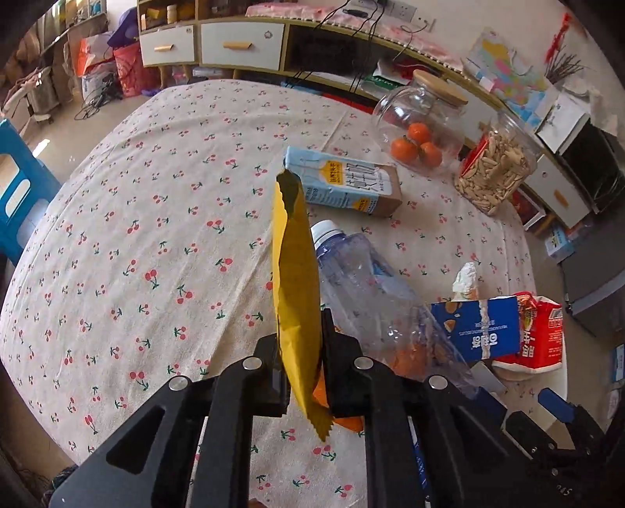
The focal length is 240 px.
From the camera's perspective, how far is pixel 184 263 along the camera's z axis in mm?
191

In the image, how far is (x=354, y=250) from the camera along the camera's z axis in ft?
0.589

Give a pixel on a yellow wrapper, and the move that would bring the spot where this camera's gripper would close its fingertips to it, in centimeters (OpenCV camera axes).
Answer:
[295,281], offset (-0.4, -2.7, -5.4)

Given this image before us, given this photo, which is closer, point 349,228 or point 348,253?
point 348,253

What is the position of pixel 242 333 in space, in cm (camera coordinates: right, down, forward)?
(-5.0, 5.7, 17.3)

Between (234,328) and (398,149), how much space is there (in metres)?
0.297

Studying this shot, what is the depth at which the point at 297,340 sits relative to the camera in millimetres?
72

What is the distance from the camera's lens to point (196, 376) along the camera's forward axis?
15.0 centimetres

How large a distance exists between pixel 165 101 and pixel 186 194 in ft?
0.910

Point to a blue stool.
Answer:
[16,188]

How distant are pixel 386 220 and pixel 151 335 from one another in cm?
25.5

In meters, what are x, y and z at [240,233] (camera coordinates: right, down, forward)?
(-0.062, -0.023, 0.212)

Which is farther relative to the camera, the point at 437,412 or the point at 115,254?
the point at 115,254

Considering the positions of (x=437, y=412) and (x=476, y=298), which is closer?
(x=437, y=412)

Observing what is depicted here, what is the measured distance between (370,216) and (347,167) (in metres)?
0.060

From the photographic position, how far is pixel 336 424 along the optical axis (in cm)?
15.3

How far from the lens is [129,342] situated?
150 millimetres

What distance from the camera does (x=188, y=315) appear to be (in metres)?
0.171

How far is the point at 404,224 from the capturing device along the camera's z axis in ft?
0.837
